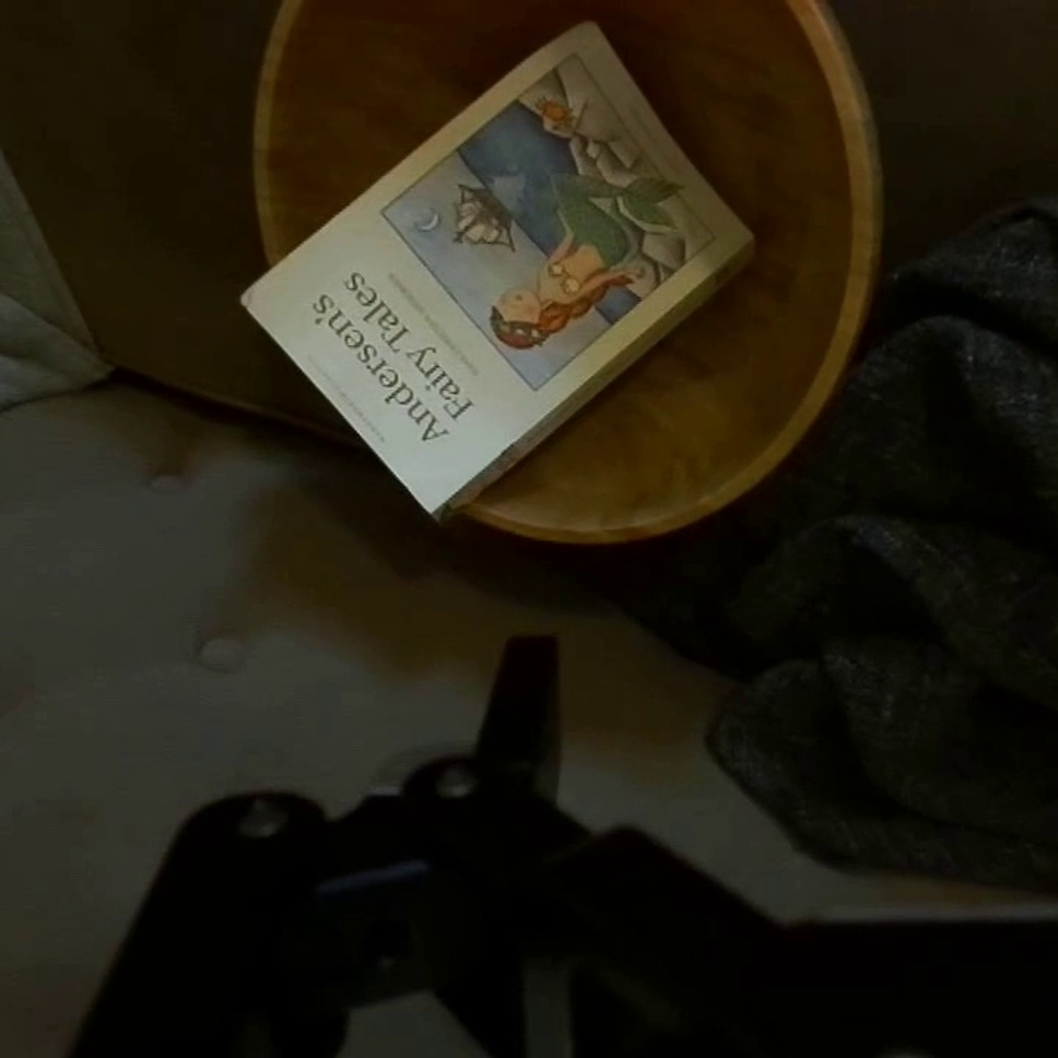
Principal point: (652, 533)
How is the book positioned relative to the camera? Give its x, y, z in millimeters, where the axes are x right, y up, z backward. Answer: (-47, 132, -474)
